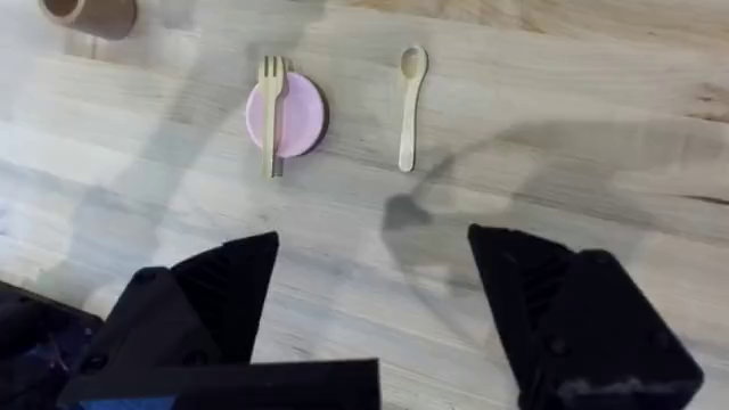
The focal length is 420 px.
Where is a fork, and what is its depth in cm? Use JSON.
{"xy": [271, 68], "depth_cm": 40.0}
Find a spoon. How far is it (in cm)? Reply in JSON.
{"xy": [414, 63], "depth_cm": 36.4}
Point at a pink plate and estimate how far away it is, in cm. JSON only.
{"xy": [302, 121], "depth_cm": 39.3}
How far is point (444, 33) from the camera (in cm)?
35.7
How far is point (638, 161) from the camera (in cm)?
33.0
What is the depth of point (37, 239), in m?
0.502
